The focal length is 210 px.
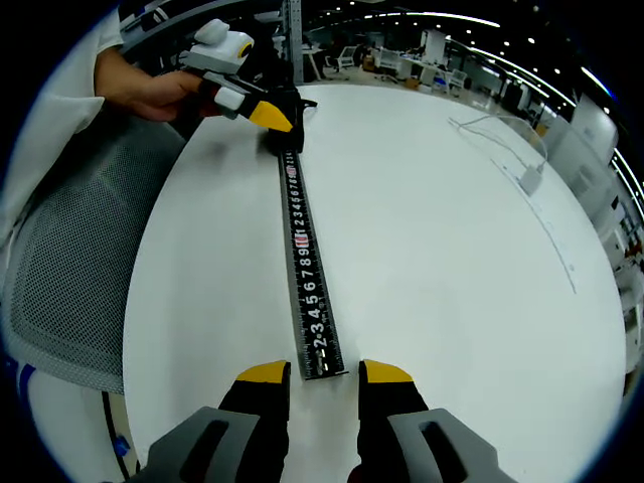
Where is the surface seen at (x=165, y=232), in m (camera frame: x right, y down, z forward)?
(-0.174, -0.025, 0.185)

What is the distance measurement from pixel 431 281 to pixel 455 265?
3.4cm

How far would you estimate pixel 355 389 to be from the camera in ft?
0.40

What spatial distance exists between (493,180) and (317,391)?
36.3 centimetres

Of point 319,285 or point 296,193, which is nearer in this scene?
point 319,285

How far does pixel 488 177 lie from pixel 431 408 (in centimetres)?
32.4

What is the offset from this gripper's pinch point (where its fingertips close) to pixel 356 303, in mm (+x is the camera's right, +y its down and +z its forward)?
(20, -26, 27)

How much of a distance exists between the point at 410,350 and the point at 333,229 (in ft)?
0.39

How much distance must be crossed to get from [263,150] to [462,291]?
0.28 metres

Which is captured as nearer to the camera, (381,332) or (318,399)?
(318,399)

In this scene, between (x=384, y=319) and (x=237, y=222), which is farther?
(x=237, y=222)

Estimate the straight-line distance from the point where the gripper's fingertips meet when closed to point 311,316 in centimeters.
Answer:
2.7

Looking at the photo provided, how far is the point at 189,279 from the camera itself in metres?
0.16

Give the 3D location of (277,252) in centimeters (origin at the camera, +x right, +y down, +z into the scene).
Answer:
(-3.9, -0.3, 17.4)

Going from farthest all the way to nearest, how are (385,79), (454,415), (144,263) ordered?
(385,79)
(144,263)
(454,415)

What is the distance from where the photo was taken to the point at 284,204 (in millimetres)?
199

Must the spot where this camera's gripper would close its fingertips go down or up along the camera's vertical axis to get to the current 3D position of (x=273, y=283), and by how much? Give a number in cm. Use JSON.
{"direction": "up", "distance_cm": 4.0}

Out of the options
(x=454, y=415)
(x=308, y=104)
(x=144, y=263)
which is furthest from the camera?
(x=308, y=104)

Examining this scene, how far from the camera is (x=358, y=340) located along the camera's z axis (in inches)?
5.47

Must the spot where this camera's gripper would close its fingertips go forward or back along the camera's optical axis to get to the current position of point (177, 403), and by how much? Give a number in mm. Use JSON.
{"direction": "back", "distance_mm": 20}

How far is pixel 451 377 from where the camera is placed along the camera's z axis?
12.1cm

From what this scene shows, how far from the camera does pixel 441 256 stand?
174 mm

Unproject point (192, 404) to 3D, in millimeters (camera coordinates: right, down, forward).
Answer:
(-99, 111, 108)

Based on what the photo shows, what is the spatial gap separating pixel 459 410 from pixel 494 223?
0.21 meters

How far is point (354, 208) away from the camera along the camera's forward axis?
199 mm

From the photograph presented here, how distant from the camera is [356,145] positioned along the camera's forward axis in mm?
258

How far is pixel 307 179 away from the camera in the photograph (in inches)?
8.64
